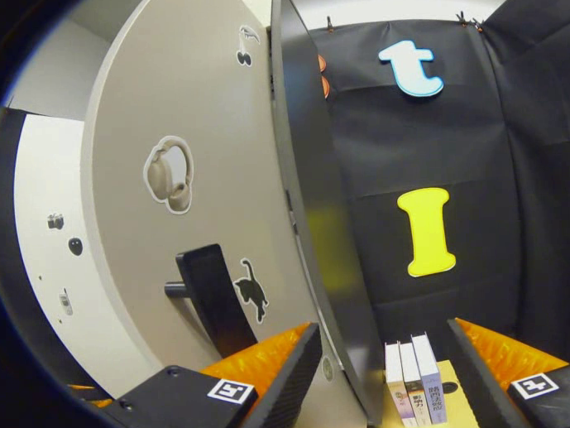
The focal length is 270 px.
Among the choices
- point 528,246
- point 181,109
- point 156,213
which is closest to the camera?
point 156,213

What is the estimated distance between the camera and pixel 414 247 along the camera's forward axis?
0.735 m

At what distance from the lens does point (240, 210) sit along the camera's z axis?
0.228 meters

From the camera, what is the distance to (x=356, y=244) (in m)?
0.769

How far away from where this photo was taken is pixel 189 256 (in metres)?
0.114

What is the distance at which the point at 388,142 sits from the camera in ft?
2.413

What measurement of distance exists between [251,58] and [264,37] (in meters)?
0.086

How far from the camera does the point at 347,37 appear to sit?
0.761m

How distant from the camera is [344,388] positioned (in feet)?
1.055

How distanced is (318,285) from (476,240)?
0.670 metres

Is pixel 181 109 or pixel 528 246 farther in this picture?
pixel 528 246

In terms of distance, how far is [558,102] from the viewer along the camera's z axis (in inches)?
14.27

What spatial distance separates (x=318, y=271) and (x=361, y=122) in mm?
614

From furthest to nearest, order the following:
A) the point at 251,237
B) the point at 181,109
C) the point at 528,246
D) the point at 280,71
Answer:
1. the point at 528,246
2. the point at 280,71
3. the point at 251,237
4. the point at 181,109

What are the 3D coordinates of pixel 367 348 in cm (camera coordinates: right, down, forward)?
(14.2, 31.2, 45.2)

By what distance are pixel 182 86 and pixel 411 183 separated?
729 mm

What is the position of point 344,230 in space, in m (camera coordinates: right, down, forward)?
(0.122, 0.039, 0.533)

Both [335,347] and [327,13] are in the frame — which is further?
[327,13]

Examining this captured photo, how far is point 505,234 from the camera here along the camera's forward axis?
65.2cm

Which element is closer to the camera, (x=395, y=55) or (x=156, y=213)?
(x=156, y=213)

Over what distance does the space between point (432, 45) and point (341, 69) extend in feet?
1.219

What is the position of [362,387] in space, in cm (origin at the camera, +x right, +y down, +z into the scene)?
(9.5, 32.7, 33.8)

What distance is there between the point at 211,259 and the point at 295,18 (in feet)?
1.811
